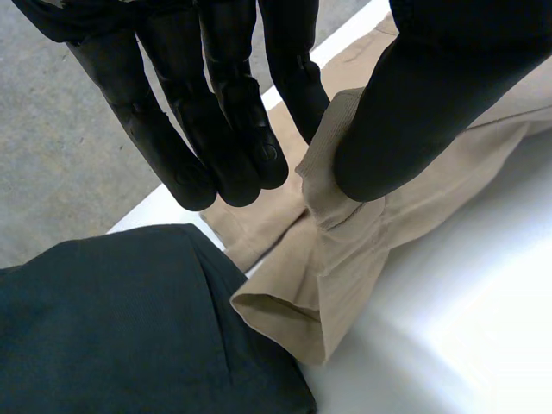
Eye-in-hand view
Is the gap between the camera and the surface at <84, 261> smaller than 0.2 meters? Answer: no
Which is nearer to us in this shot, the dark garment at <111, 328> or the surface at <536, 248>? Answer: surface at <536, 248>
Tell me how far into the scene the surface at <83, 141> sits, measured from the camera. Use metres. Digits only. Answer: 0.586
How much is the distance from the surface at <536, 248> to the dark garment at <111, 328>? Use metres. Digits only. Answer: 0.301
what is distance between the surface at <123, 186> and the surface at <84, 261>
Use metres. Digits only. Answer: 0.379
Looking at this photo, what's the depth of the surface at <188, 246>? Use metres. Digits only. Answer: 0.325
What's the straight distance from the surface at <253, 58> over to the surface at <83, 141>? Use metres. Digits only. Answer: 0.361
